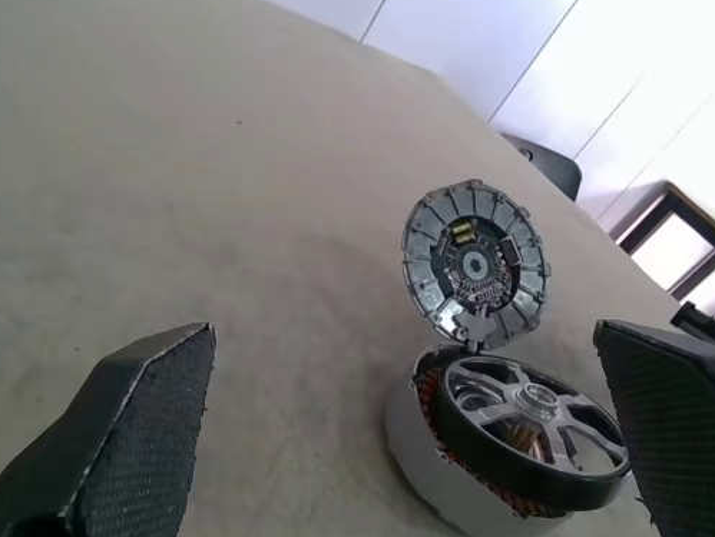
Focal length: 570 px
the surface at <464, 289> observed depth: 270 mm
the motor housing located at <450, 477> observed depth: 200 mm
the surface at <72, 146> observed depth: 268 mm
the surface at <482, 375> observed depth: 231 mm
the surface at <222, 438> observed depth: 192 mm
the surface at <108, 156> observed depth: 275 mm
